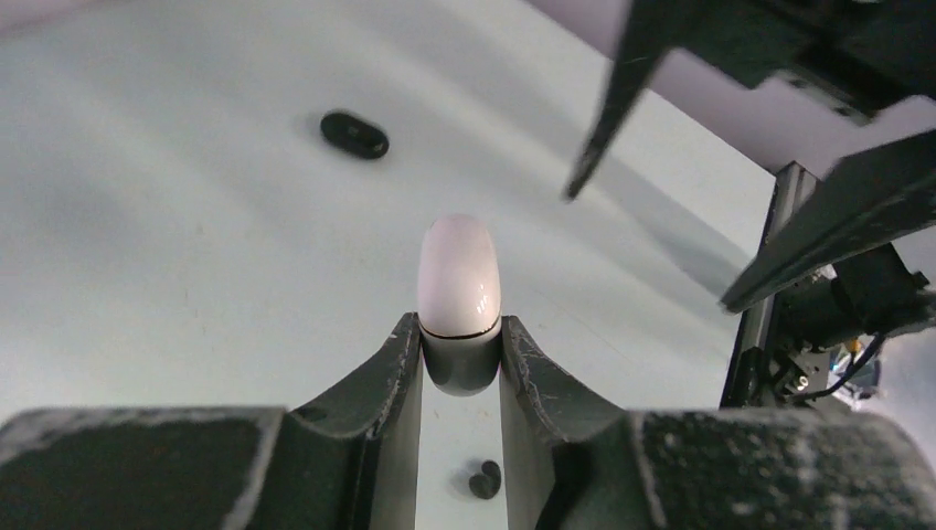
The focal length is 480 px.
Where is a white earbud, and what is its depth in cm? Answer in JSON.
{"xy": [459, 278], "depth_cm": 13.0}
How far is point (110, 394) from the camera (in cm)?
30.0
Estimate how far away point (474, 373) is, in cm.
13.1
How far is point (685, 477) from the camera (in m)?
0.031
